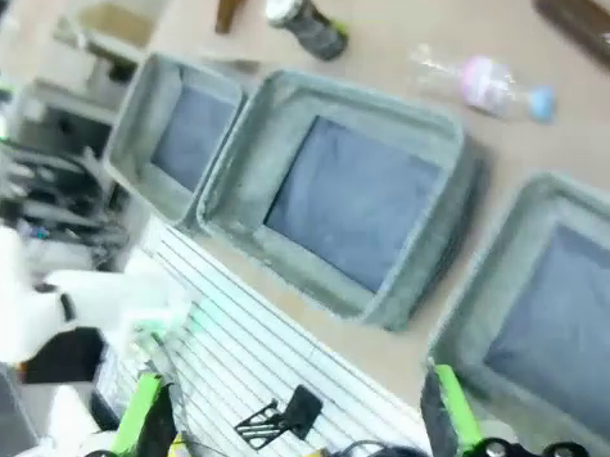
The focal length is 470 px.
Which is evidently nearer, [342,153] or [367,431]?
[342,153]

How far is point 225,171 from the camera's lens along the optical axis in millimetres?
592

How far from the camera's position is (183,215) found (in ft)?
2.241

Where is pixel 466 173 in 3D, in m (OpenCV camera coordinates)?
(0.155, -0.054, 0.429)

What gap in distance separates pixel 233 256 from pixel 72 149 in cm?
202.5

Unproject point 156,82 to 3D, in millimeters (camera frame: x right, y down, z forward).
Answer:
(-262, -262, 775)

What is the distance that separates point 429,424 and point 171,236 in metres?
0.903

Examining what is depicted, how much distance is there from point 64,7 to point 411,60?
1.850 meters

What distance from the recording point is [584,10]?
1.281 ft

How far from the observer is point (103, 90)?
6.899 feet

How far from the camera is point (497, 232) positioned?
0.383 m

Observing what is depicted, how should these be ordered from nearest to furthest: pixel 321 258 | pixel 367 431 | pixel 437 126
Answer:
pixel 437 126 < pixel 321 258 < pixel 367 431

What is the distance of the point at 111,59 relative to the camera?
2.076 m

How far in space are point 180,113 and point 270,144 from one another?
26.4 centimetres

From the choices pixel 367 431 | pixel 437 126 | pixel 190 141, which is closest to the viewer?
pixel 437 126

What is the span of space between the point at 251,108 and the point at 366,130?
148 mm

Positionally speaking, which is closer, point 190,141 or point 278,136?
point 278,136

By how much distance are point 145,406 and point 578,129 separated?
477 mm

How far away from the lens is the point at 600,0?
415 millimetres

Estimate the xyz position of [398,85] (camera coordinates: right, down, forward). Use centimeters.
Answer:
(11.7, -17.9, 55.5)

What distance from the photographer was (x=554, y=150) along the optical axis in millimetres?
438

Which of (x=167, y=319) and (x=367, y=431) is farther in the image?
(x=167, y=319)

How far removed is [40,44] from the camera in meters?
1.768
